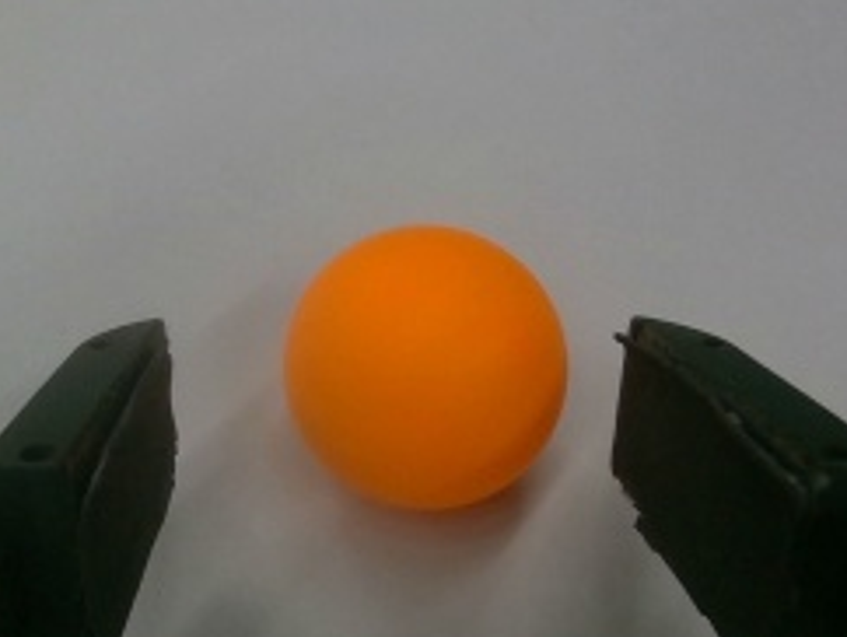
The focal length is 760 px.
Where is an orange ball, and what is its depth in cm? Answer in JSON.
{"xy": [425, 365], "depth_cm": 9.3}
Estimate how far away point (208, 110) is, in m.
0.168
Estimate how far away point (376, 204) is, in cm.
15.4
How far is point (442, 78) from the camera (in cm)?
18.0
